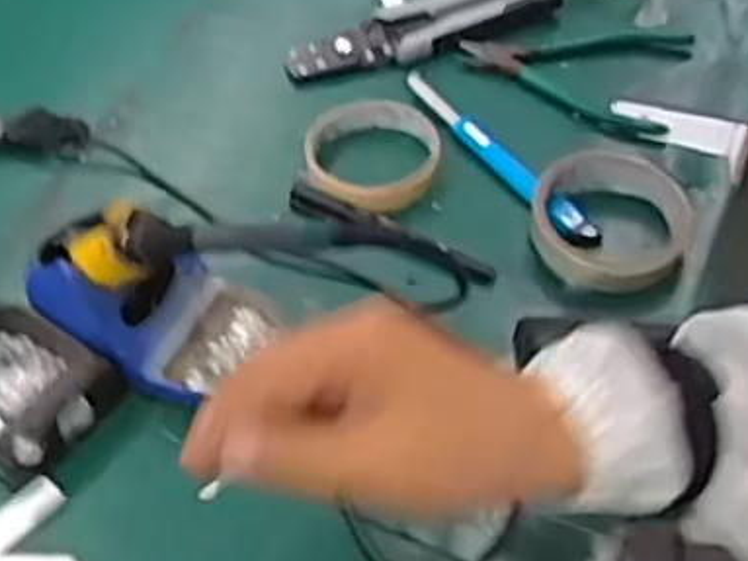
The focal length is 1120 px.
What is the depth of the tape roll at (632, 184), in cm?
65.8
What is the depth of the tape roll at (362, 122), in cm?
71.6
